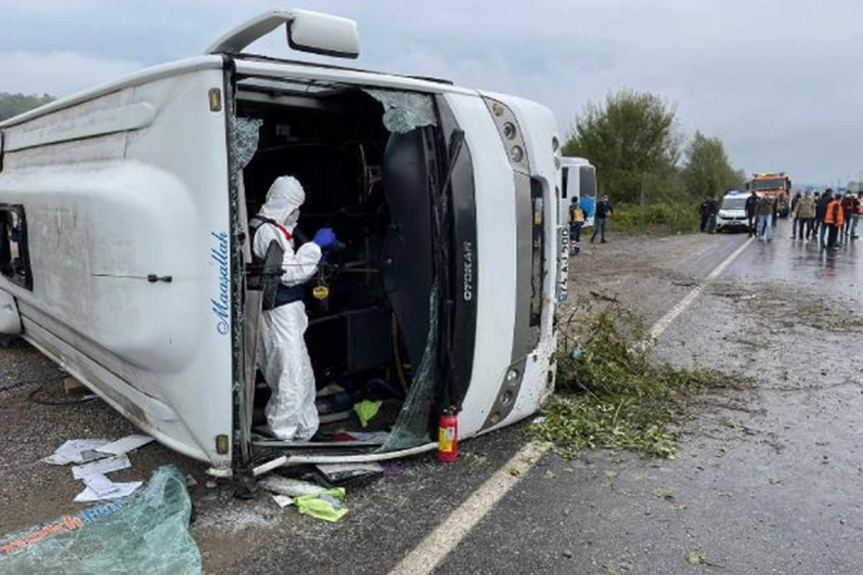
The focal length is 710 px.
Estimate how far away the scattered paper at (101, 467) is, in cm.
396.8
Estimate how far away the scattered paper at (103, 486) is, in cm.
372.1
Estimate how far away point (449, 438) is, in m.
3.967
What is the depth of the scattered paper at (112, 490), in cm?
363.3
